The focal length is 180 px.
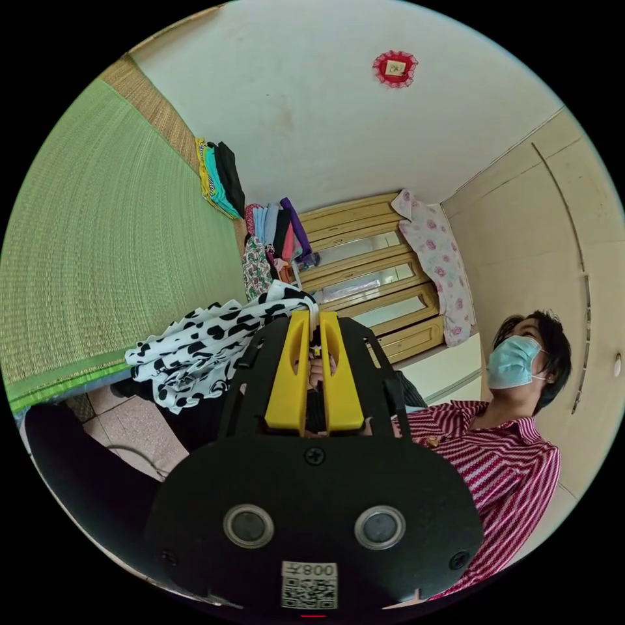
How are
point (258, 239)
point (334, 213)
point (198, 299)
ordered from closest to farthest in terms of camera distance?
1. point (198, 299)
2. point (258, 239)
3. point (334, 213)

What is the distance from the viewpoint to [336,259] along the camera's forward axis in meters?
2.072

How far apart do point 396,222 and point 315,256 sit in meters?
1.120

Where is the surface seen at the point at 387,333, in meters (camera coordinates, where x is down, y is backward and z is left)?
(0.174, -2.023, -0.826)

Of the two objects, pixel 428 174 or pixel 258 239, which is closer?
pixel 258 239

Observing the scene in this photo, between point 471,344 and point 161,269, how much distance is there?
10.025 feet

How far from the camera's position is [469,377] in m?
1.978

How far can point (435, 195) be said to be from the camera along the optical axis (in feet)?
7.245

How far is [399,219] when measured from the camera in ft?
6.471

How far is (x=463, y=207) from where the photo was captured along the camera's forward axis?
2095mm

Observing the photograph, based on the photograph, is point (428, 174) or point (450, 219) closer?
point (428, 174)

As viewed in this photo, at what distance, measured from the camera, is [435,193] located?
211.6cm

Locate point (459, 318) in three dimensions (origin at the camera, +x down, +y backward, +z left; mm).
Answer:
(9, -1891, -1815)

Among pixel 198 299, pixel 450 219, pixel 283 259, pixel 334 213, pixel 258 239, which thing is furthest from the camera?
pixel 450 219

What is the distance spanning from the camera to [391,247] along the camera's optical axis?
6.680ft

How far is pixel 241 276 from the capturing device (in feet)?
3.379

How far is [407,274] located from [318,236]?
1191 mm

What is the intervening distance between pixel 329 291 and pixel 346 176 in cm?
129.4

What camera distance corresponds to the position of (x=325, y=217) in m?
1.999

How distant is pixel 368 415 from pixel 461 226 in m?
3.702

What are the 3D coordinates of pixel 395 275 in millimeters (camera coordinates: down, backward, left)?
(-526, -2083, -977)

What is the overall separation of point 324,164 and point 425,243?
150.4 cm

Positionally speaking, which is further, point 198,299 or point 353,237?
point 353,237
